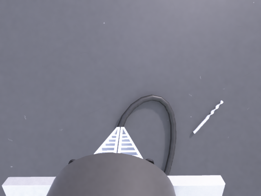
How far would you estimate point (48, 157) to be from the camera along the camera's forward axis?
0.173m

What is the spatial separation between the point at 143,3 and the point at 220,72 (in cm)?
12.2

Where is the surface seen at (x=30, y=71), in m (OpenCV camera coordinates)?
(-0.096, -0.026, 0.168)

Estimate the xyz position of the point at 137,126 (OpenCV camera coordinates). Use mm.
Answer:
(8, 31, 192)

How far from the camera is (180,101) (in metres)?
0.203

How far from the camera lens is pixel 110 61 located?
0.185m

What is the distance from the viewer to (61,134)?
0.175 metres

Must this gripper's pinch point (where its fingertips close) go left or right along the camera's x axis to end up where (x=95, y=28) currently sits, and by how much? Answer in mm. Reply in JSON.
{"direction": "left", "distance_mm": 27}

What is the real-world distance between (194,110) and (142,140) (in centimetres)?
7.1

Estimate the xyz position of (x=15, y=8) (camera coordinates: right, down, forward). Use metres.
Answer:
(-0.108, -0.084, 0.165)

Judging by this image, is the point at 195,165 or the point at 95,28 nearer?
the point at 95,28

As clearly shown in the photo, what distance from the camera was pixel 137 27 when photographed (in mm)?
190

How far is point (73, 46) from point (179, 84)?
12.2 centimetres

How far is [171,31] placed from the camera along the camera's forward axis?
199 millimetres

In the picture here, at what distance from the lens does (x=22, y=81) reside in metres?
0.167

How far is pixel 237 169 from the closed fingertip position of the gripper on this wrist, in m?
0.175

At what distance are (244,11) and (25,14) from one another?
0.249 metres

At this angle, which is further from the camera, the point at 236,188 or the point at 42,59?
the point at 236,188

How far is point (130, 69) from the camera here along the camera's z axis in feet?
0.621

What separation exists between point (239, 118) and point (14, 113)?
25.3 cm

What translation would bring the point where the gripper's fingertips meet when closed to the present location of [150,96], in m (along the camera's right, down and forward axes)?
(0.030, -0.027, 0.045)

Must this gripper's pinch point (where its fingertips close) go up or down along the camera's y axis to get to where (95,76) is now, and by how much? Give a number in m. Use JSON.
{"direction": "up", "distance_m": 0.048}

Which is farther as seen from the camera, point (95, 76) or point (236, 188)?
point (236, 188)

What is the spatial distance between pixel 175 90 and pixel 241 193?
6.31 inches

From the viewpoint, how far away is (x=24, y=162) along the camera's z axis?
0.169 m
